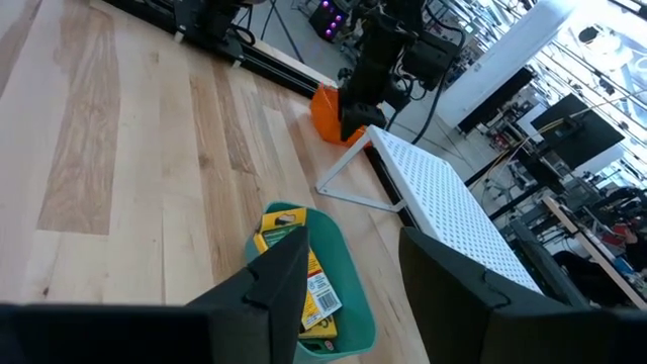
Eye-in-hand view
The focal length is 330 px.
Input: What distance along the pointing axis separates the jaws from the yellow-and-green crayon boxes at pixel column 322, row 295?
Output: 6.9 inches
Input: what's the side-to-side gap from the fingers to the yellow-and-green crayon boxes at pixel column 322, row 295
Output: left 0.5 inches
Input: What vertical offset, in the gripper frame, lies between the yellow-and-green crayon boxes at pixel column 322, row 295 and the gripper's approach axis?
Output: down 6.5 inches
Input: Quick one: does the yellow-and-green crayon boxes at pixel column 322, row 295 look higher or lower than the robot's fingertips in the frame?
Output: lower
